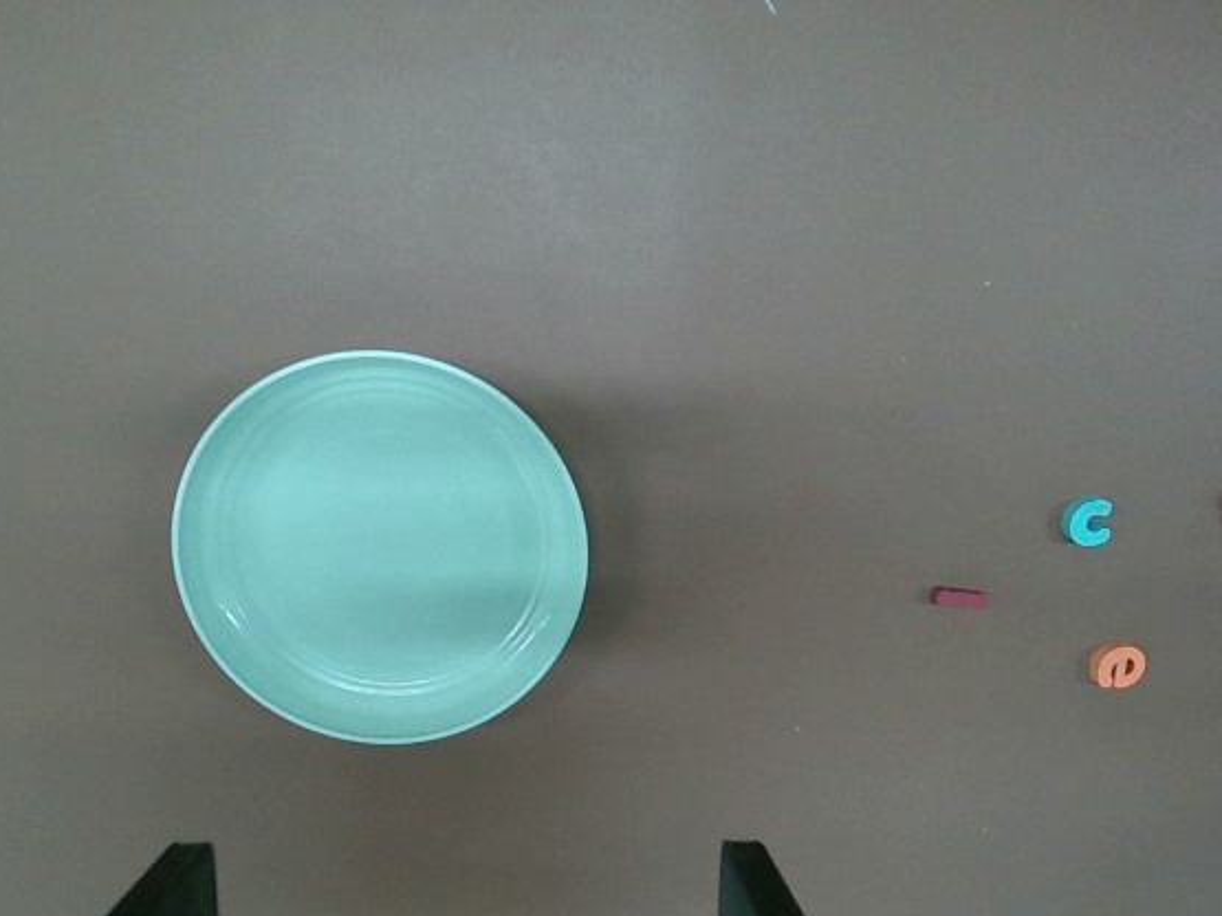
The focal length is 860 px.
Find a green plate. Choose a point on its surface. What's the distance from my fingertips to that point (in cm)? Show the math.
Where the fingertips would meet: pixel (470, 860), depth ≈ 16.4 cm
Green plate: pixel (377, 540), depth ≈ 43.0 cm
Forward = object depth - fingertip depth = 43.0 - 16.4 = 26.6 cm
Right of the fingertips ≈ -6.3 cm
Down from the fingertips ≈ -6.1 cm
Straight-line distance = √(forward² + right² + down²) = √(26.6² + (-6.3)² + (-6.1)²) = 28.0 cm
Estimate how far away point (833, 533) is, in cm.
43.6
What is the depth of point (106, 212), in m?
0.387
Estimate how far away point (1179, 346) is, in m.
0.412
